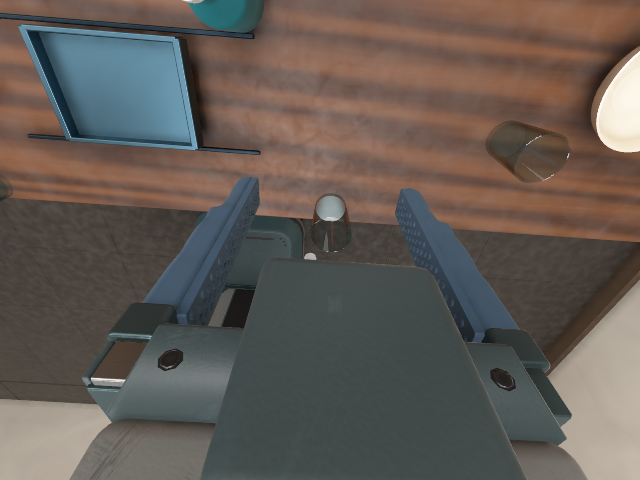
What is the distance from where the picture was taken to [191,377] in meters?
0.054

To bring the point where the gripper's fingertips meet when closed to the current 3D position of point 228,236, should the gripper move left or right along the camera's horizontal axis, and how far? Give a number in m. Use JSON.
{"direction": "left", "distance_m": 0.041}

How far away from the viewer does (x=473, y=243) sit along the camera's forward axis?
1.499 meters

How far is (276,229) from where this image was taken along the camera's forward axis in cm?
118.5

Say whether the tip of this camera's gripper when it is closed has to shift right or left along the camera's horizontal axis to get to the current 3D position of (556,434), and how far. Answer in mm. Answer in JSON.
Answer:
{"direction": "right", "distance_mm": 37}

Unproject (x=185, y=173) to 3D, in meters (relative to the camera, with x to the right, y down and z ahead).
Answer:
(-0.232, -0.115, 0.489)

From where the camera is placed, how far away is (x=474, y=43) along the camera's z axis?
376 millimetres

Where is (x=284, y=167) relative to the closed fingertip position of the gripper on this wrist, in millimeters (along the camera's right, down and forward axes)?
(-65, -96, 312)

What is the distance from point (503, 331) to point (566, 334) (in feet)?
7.995

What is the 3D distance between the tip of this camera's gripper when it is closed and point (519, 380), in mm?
127

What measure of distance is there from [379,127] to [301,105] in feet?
0.405

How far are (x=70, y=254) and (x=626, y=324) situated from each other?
122.23 inches

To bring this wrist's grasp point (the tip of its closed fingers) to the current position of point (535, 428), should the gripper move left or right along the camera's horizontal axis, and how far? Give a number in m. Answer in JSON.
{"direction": "right", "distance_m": 0.033}

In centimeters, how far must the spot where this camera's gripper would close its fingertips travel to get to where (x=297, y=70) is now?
31.6

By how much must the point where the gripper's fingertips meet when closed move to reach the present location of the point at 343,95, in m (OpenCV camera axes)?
(0.029, -0.185, 0.248)

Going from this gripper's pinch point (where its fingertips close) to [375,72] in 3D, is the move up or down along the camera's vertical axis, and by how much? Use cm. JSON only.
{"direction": "up", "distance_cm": 20.9}

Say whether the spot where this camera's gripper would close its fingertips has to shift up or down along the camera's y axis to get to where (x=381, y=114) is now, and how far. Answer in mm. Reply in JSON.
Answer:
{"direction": "up", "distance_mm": 163}

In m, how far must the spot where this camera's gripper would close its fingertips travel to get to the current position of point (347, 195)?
0.346

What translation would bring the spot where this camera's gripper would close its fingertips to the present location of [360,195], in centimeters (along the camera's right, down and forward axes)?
(6.7, -5.3, 33.8)

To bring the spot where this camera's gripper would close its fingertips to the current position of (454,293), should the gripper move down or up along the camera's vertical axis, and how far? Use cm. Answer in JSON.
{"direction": "down", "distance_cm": 4.3}
